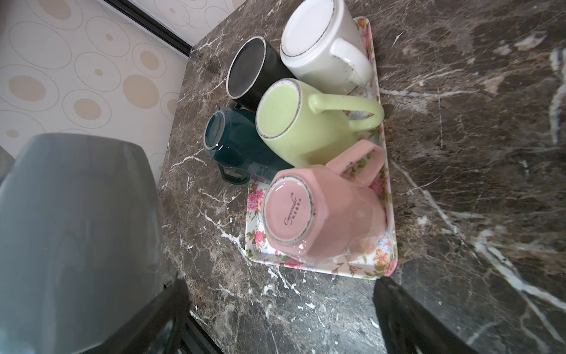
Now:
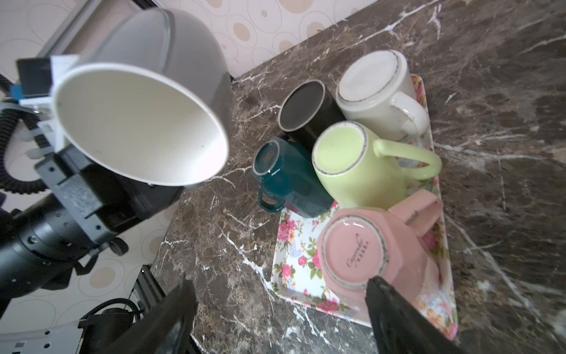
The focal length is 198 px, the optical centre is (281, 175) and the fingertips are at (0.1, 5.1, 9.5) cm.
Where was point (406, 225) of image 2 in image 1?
[341, 177]
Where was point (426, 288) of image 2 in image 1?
[373, 231]
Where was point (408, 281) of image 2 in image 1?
[337, 229]
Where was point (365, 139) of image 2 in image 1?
[299, 95]
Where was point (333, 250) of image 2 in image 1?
[272, 211]
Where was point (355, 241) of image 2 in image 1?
[291, 200]
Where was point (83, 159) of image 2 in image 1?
out of view
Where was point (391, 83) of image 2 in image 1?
[328, 29]
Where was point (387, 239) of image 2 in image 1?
[314, 193]
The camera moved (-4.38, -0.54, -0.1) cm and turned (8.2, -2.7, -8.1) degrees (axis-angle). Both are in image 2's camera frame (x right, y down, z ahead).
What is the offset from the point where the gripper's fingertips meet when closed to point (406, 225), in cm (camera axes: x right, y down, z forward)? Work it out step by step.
Same point in image 1: (341, 177)
Lens distortion: small
Without the rotation = (341, 177) rotated by (-8.2, 2.7, 8.1) degrees = (349, 215)
Shift in x = 349 - 406 = -57 px
Pixels from centre = 349 - 281 = 68 px
Depth = (focal length * move right - pixels from centre * move ahead) / shift = (198 * (-4.38) - 68 * (-0.1)) / (-57) = (-867.24 - (-6.8)) / (-57) = -860.44 / (-57) = 15.1 cm
Right of the camera ≈ 9.5 cm
Down from the camera ≈ 3.5 cm
From the fingertips = (right, down, depth) - fingertips = (9.5, 3.5, 15.1) - (0.1, 5.1, 9.5) = (9.4, -1.6, 5.6) cm
Is that point where the fingertips would close? no
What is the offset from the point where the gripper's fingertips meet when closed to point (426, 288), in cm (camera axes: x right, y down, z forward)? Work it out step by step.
Same point in image 1: (373, 231)
Lens distortion: small
Without the rotation = (373, 231) rotated by (-8.2, 2.7, 8.1) degrees = (379, 279)
Shift in x = 379 - 426 = -47 px
Pixels from centre = 379 - 281 = 98 px
Depth = (focal length * move right - pixels from centre * move ahead) / shift = (198 * (-4.38) - 98 * (-0.1)) / (-47) = (-867.24 - (-9.8)) / (-47) = -857.44 / (-47) = 18.2 cm
Right of the camera ≈ 13.3 cm
Down from the camera ≈ 9.7 cm
From the fingertips = (right, down, depth) - fingertips = (13.3, 9.7, 18.2) - (0.1, 5.1, 9.5) = (13.2, 4.6, 8.7) cm
Is that point where the fingertips would close? no
